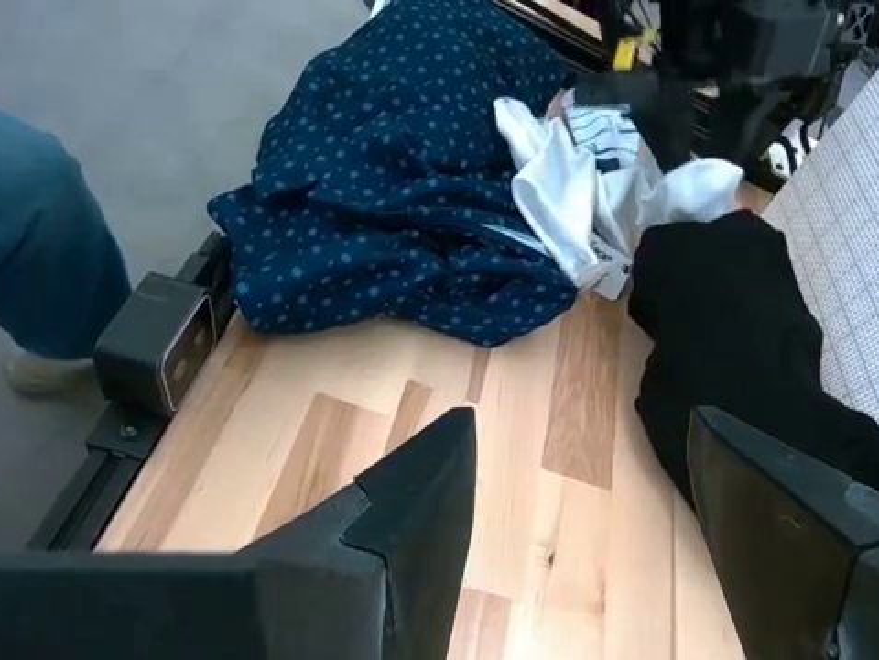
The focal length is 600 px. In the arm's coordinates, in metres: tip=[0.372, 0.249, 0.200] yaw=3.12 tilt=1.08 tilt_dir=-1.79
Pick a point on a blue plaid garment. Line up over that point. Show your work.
Blue plaid garment: pixel (365, 211)
Where the gripper would land: (379, 655)
Gap right in the picture ≈ -0.052 m
Gap up in the picture ≈ 0.197 m
Picture right, in the arm's axes = (cos(yaw), sin(yaw)) = (cos(3.12), sin(3.12)) = (-1.000, 0.022)
Picture up, in the arm's axes = (-sin(yaw), cos(yaw)) = (-0.022, -1.000)
Move = gap right · picture right + gap up · picture up = -0.052 · (-1.000, 0.022) + 0.197 · (-0.022, -1.000) = (0.048, -0.198) m
Target = tip + move = (0.372, 0.249) + (0.048, -0.198) = (0.420, 0.051) m
Distance to move = √(0.048² + (-0.198)²) = 0.204 m
Lined up before the move (within 0.02 m)? 0.204 ≥ 0.02, so no
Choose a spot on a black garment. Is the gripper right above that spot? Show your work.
Black garment: pixel (716, 303)
Where the gripper would land: (379, 655)
Gap right in the picture ≈ 0.167 m
Gap up in the picture ≈ 0.199 m
Picture right, in the arm's axes = (cos(yaw), sin(yaw)) = (cos(3.12), sin(3.12)) = (-1.000, 0.022)
Picture up, in the arm's axes = (-sin(yaw), cos(yaw)) = (-0.022, -1.000)
Move = gap right · picture right + gap up · picture up = 0.167 · (-1.000, 0.022) + 0.199 · (-0.022, -1.000) = (-0.171, -0.195) m
Target = tip + move = (0.372, 0.249) + (-0.171, -0.195) = (0.201, 0.054) m
Distance to move = √((-0.171)² + (-0.195)²) = 0.259 m
Lined up (within 0.02 m)? 0.259 ≥ 0.02, so no
